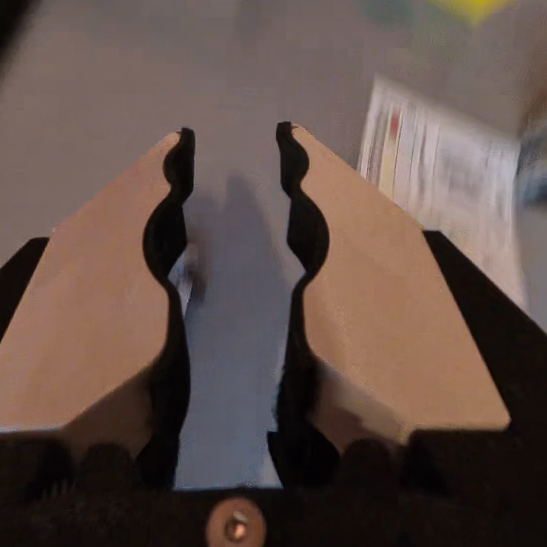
Operator: For this image, is the camera closer to pixel x=180, y=396 or not, when compared with the booklet at x=439, y=180?
Robot: Yep
Operator: Next, the distance between pixel x=172, y=328 and the booklet at x=439, y=180.
Robot: I'd say 31.1 centimetres.
Operator: Quick sanity check: pixel x=201, y=498 more than 10 centimetres out from the camera?
Robot: Nope
Operator: distance camera pixel x=172, y=328
Robot: Approximately 7.9 centimetres.
Operator: For the log: distance between pixel x=401, y=118 and pixel x=201, y=498?
Robot: Roughly 33.7 centimetres in a straight line.
